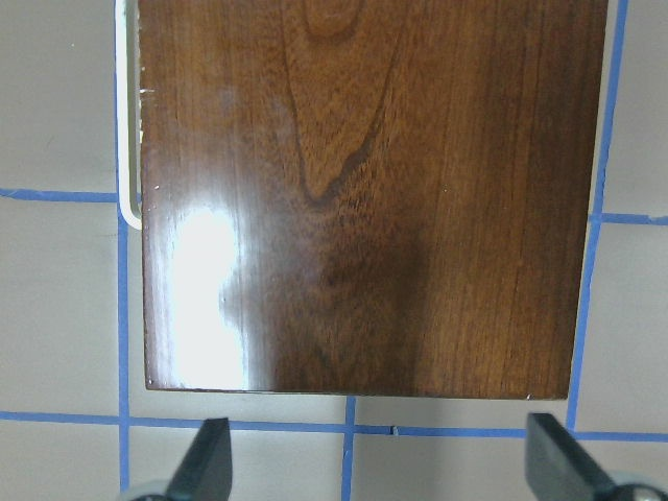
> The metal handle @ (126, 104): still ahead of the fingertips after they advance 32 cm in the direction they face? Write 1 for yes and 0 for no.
0
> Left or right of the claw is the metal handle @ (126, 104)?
left
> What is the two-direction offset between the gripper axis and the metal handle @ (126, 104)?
15.4 cm to the left; 13.7 cm up
